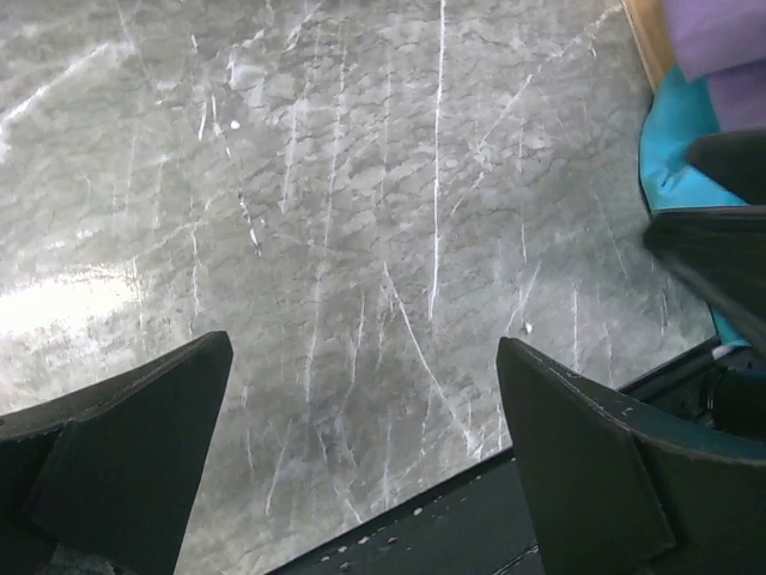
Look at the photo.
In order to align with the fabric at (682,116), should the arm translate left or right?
Right, judging by the image.
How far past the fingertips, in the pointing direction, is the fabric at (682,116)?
Roughly 291 mm.
